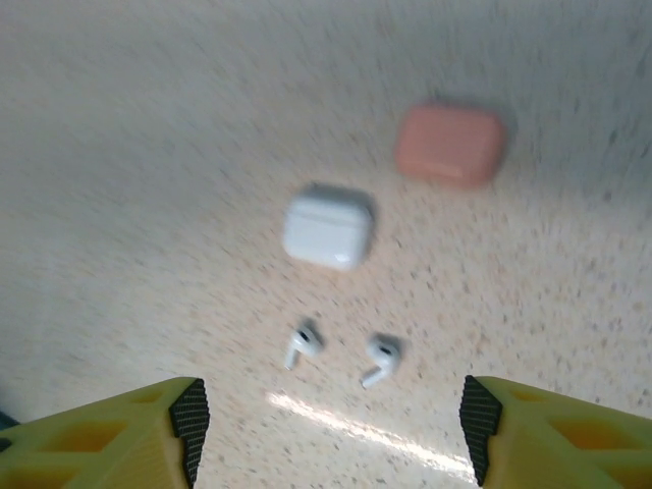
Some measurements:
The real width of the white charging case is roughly 5.7 cm.
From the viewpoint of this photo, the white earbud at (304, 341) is 26.1 cm away.
